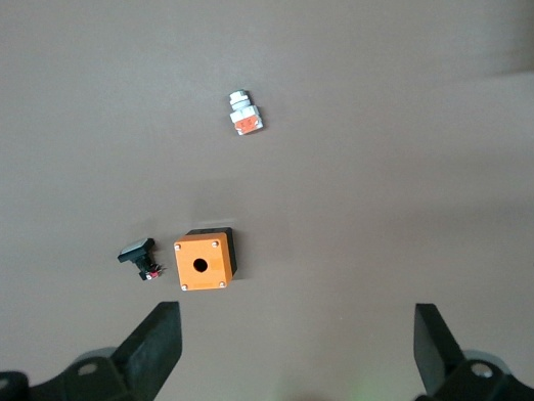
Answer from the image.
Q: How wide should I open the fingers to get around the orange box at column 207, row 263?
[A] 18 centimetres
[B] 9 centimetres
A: [B] 9 centimetres
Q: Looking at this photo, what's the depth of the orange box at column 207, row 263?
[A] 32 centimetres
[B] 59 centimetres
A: [B] 59 centimetres
